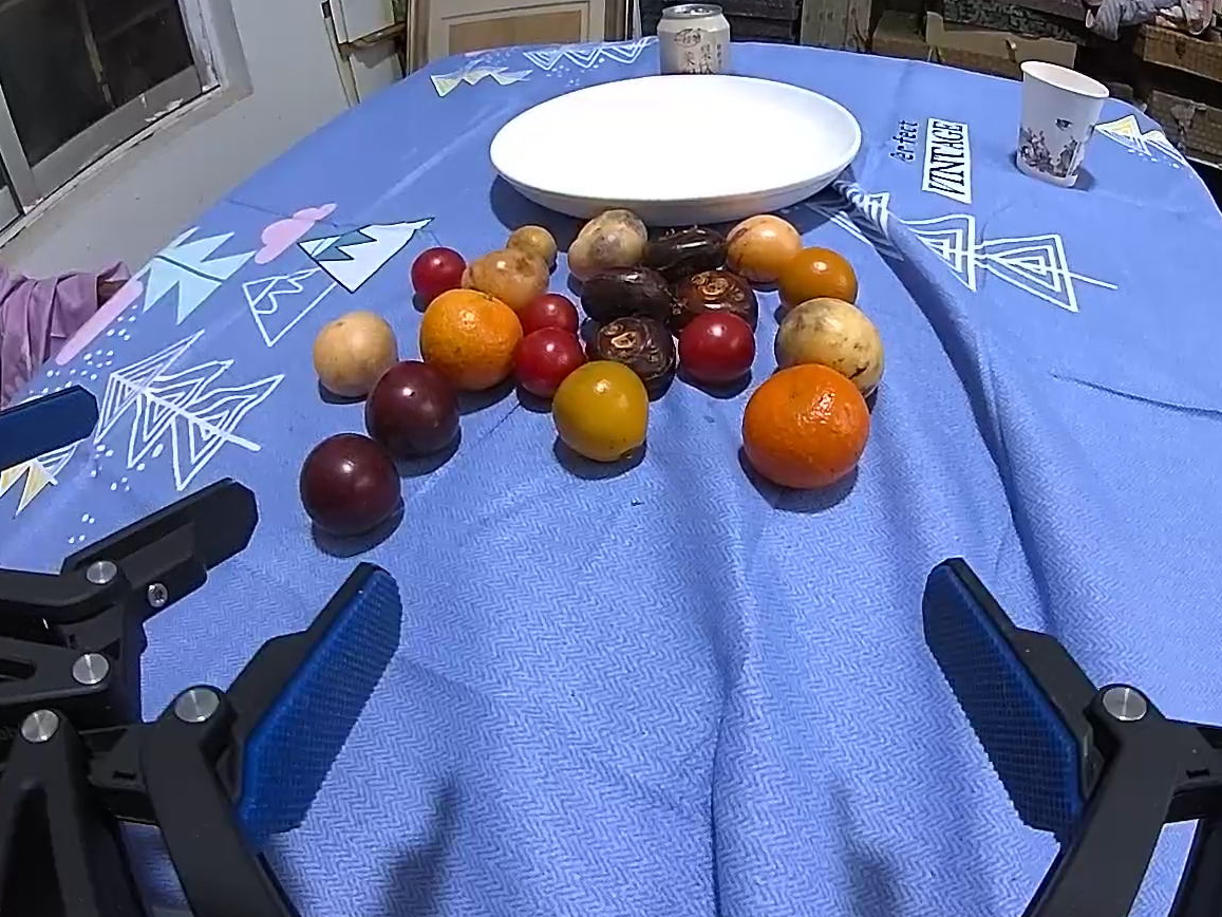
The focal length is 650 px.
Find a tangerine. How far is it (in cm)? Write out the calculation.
Location: (804, 418)
Edge pixels: (743, 426), (868, 426)
Size in the image = 868 − 743 = 125 px
Actual size ≈ 4.4 cm
Distance = focal length × actual size ÷ size in the image = 650 × 4.4 ÷ 125 = 22.9 cm
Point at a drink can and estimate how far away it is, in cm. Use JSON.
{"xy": [692, 32], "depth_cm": 50.2}
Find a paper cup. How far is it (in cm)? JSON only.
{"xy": [1061, 99], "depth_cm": 36.6}
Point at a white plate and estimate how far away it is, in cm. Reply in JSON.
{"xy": [669, 147], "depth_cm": 46.4}
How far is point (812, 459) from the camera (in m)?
0.216
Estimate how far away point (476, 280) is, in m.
0.298
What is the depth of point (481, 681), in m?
0.186
